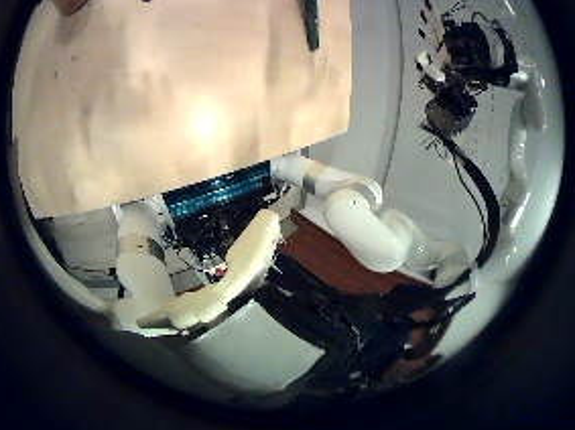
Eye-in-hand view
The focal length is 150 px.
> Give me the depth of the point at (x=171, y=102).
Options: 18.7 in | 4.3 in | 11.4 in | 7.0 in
7.0 in
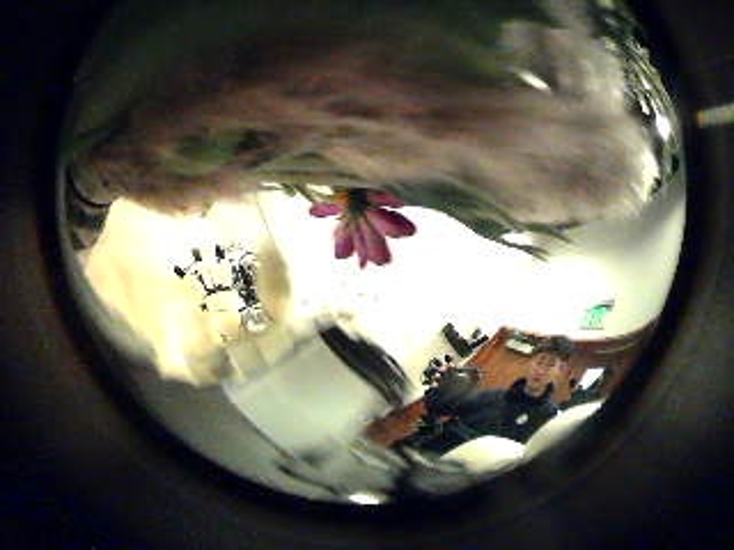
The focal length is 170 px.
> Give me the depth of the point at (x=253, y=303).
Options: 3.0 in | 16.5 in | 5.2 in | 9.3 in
9.3 in
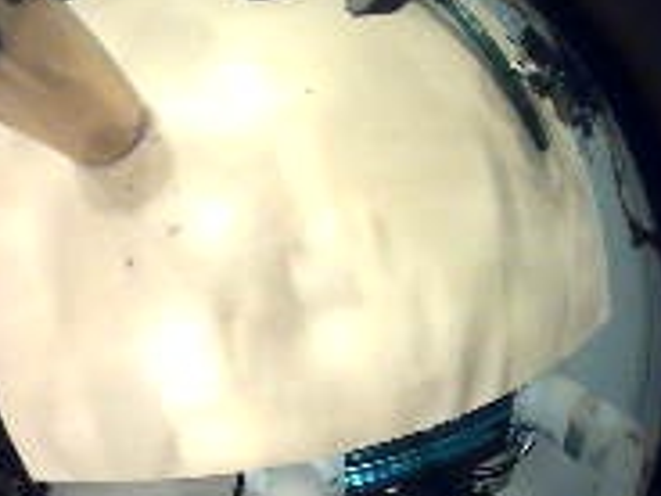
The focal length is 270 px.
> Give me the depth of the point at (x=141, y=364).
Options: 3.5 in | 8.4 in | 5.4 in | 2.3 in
8.4 in
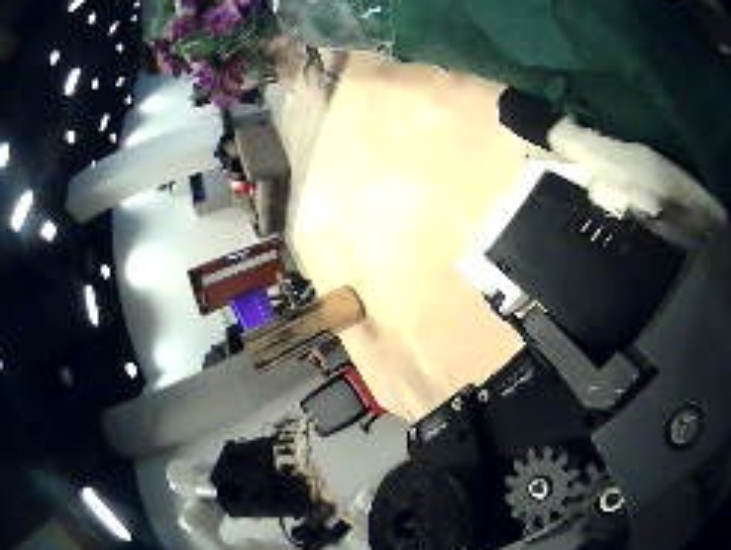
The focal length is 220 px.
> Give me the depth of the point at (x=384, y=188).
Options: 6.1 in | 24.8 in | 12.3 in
12.3 in
